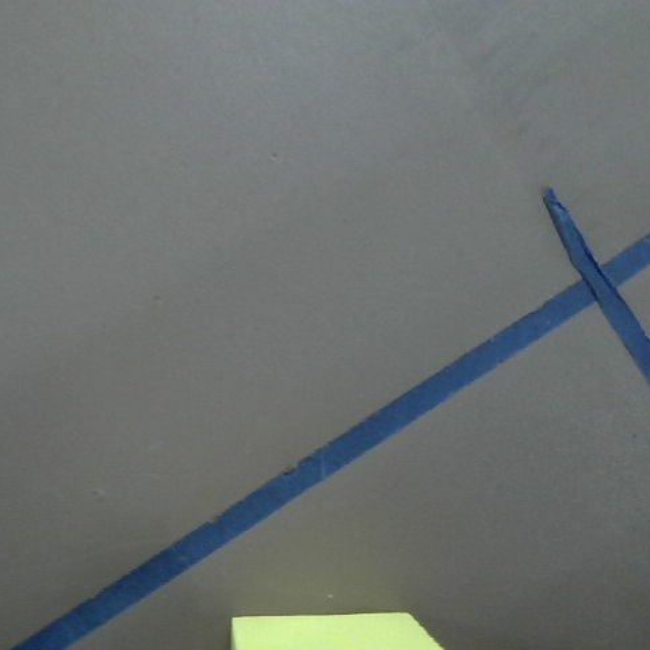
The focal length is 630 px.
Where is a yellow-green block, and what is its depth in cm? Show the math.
Position in the image: (348, 630)
Opposite edges: (232, 631), (425, 631)
Size in the image = 425 - 232 = 193 px
True size ≈ 6.6 cm
Depth = focal length * true size / size in the image = 630 * 6.6 / 193 = 21.5 cm
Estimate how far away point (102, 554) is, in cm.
21.6
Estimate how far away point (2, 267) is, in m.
0.224
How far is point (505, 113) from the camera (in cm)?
24.2
